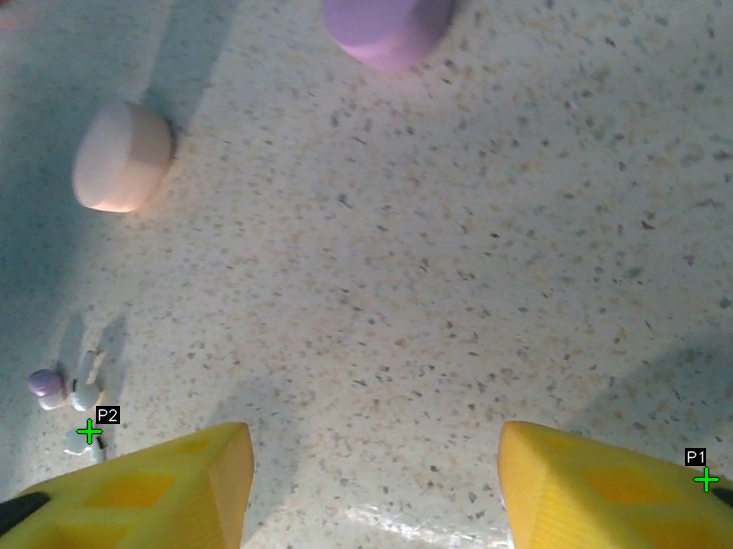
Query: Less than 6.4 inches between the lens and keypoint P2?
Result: no
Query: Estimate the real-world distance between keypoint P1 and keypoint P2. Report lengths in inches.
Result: 11.3 inches
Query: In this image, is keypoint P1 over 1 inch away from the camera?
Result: yes
